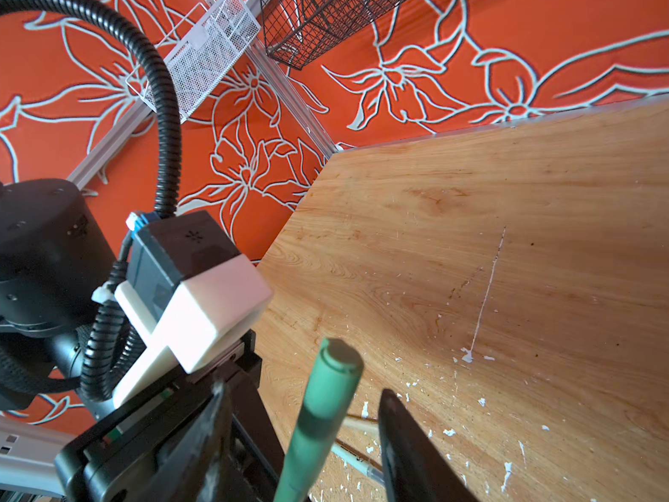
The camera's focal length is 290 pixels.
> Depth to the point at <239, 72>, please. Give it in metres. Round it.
0.70
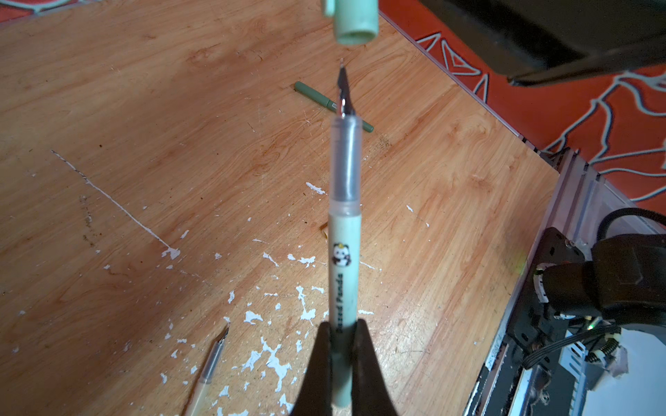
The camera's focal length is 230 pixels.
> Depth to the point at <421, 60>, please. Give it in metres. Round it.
0.47
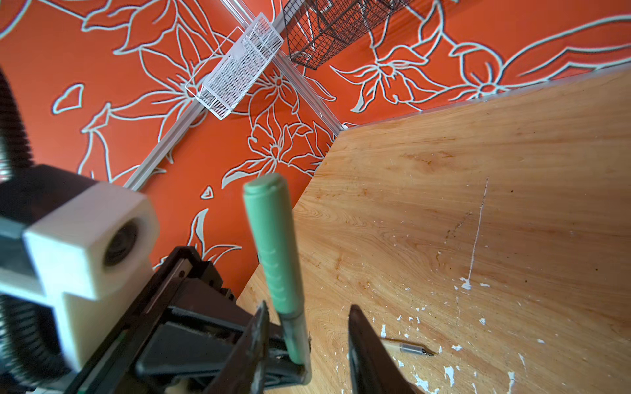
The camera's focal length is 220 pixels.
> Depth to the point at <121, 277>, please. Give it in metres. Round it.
0.09
